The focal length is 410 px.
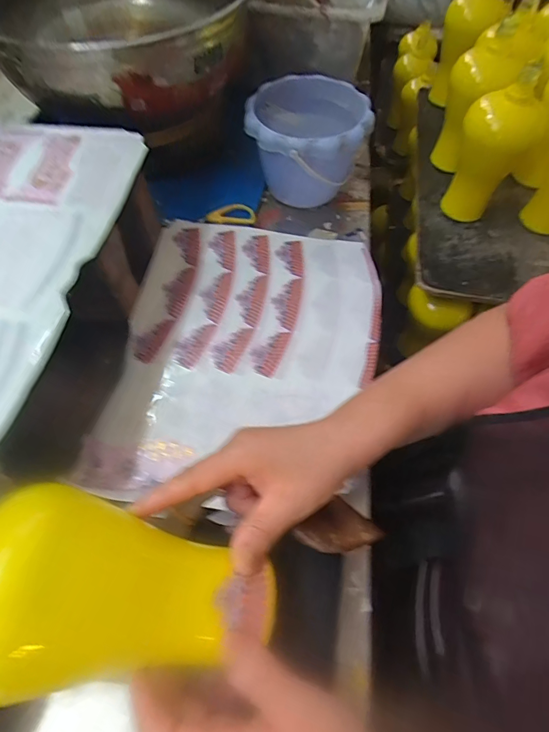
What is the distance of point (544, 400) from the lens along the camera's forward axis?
257 mm

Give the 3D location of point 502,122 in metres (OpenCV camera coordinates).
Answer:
(0.299, -0.319, 0.538)

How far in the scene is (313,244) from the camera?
0.549 meters

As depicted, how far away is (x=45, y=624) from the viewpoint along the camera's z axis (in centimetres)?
20.8

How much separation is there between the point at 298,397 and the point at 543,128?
1.696 ft

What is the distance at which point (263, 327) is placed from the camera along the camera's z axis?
1.576 ft

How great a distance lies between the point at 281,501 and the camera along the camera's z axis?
270 mm

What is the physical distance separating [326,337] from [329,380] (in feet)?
0.188

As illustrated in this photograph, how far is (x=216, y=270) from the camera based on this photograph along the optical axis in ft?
1.723

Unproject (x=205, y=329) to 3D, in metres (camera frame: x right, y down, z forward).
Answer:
(-0.080, -0.043, 0.476)

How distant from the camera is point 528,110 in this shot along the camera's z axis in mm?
549

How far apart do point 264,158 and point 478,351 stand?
0.361m

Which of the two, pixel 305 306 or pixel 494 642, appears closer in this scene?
pixel 494 642

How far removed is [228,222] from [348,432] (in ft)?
1.219

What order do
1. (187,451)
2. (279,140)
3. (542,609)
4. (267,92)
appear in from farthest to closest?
1. (267,92)
2. (279,140)
3. (187,451)
4. (542,609)

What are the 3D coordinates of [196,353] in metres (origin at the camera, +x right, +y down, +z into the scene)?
(-0.087, -0.014, 0.457)

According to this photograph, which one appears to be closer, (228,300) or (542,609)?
(542,609)

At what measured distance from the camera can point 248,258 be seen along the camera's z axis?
531mm

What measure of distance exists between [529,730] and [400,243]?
1016 millimetres

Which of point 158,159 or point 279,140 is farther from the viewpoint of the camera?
point 158,159

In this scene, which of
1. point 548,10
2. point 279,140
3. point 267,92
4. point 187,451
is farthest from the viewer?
point 548,10

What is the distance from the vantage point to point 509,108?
1.753 feet

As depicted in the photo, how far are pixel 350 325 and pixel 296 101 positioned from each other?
13.50 inches
